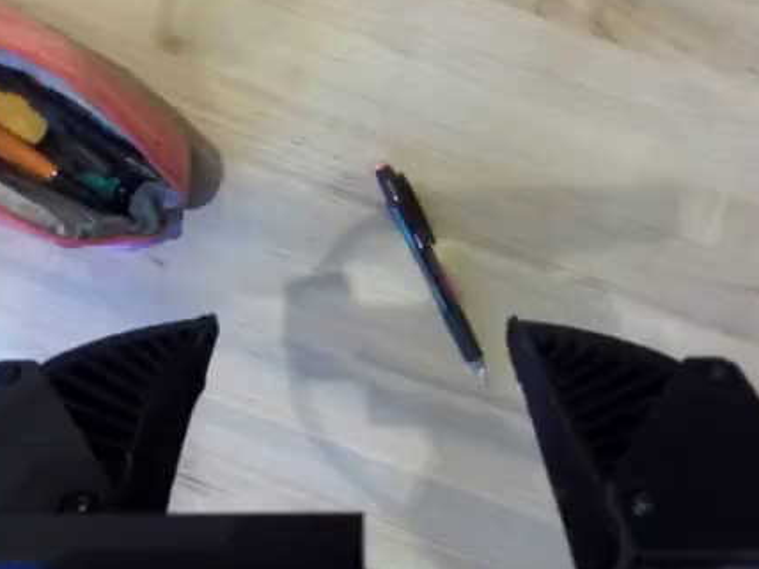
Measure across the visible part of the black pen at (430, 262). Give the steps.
Real size: about 13.9 cm
Opposite edges: (384, 165), (483, 375)
Size in pixels = sqrt((483 - 384)^2 + (375 - 165)^2) = 232 px
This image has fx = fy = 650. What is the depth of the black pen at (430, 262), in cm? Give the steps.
Depth = focal length * real size / size in pixels = 650 * 13.9 / 232 = 38.9 cm
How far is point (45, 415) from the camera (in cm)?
13.1
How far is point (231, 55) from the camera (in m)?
0.384
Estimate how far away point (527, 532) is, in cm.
40.4
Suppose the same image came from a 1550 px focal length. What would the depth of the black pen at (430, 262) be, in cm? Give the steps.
Depth = focal length * real size / size in pixels = 1550 * 13.9 / 232 = 92.9 cm
